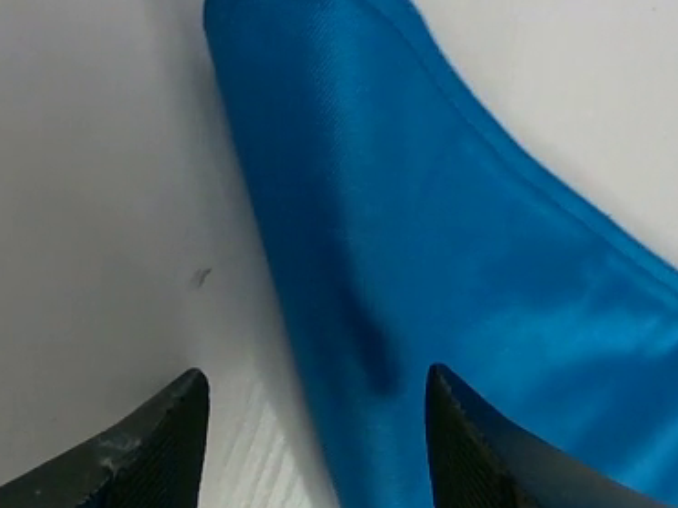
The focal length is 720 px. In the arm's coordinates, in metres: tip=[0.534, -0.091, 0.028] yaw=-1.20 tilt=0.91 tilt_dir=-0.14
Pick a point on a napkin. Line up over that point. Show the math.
Napkin: pixel (488, 267)
Spot straight below the gripper: (266, 361)
Error right in the image ~ 0.065 m
Error up in the image ~ 0.019 m
Image right, in the arm's axes = (cos(yaw), sin(yaw)) = (cos(-1.20), sin(-1.20)) = (0.362, -0.932)
Image up, in the arm's axes = (-sin(yaw), cos(yaw)) = (0.932, 0.362)
Move = error right * image right + error up * image up = 0.065 * (0.362, -0.932) + 0.019 * (0.932, 0.362) = (0.041, -0.054) m
Target = tip + move = (0.534, -0.091) + (0.041, -0.054) = (0.575, -0.145) m
Length of the move = sqrt(0.041**2 + (-0.054)**2) = 0.068 m
Lined up before moving (within 0.02 m)? 0.068 >= 0.02, so no
